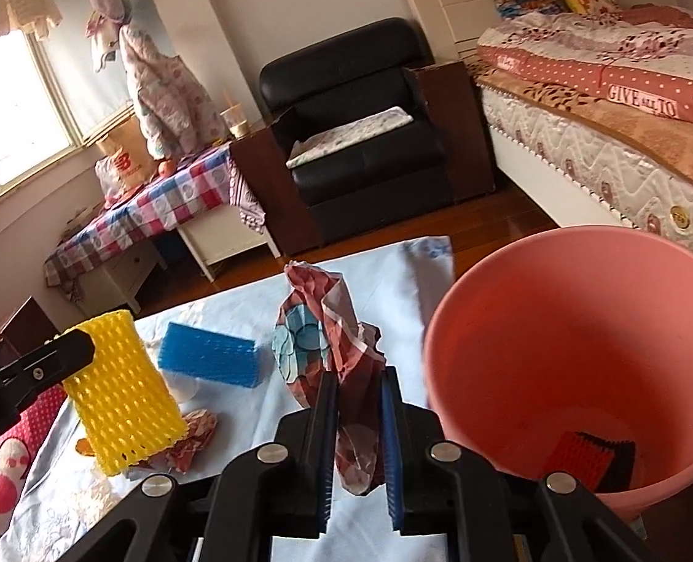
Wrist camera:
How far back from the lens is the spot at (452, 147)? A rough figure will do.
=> I'd say 51in.
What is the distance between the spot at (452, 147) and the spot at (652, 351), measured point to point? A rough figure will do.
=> Estimated: 47in.
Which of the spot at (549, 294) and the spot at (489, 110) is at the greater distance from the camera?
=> the spot at (489, 110)
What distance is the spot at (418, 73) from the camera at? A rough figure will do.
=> Approximately 46in.
